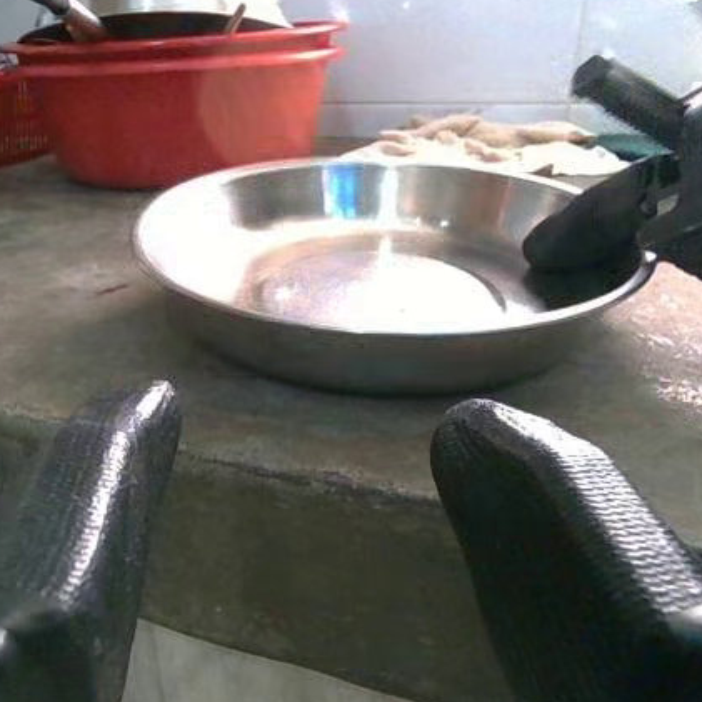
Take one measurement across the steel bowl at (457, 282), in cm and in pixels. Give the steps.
Real size ~ 15.8 cm
Edge pixels: (144, 265), (633, 292)
Size in pixels = sqrt((633 - 144)**2 + (292 - 265)**2) = 490 px
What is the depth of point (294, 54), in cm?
46.8
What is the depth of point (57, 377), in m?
0.230
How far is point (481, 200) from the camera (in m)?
0.320
